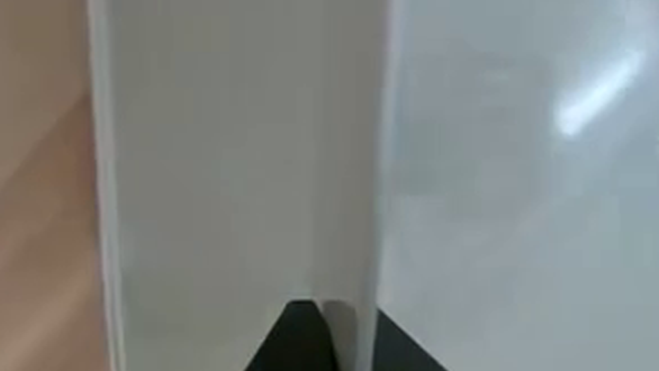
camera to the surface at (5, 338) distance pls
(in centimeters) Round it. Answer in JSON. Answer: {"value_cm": 23}
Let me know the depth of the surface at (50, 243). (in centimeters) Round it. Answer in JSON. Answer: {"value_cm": 23}
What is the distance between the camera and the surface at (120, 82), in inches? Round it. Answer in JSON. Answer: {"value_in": 9}
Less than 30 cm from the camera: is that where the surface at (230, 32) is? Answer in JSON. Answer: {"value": true}
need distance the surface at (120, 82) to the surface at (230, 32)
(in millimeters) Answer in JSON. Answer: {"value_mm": 38}
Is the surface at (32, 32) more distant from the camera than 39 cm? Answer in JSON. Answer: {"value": false}
